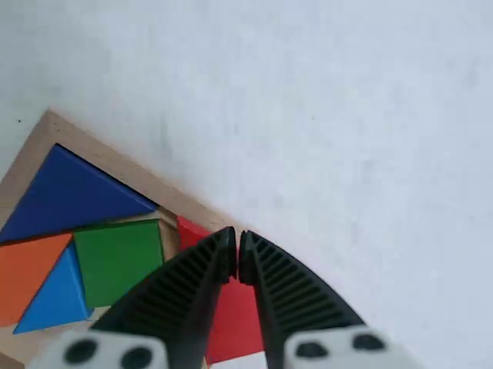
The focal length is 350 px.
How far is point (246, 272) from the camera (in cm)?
11.6
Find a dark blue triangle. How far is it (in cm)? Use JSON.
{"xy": [69, 191], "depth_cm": 14.8}
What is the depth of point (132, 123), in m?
0.15
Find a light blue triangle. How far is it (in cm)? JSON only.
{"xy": [56, 300], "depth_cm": 15.9}
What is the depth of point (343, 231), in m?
0.17
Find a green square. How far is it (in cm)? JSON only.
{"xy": [120, 257], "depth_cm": 15.3}
